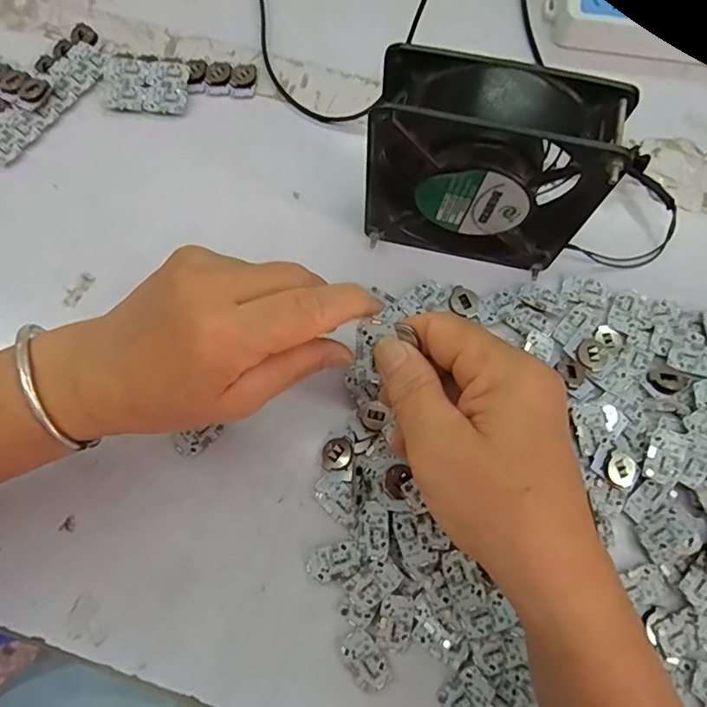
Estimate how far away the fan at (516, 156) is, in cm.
29.0
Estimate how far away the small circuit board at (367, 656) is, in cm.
27.4
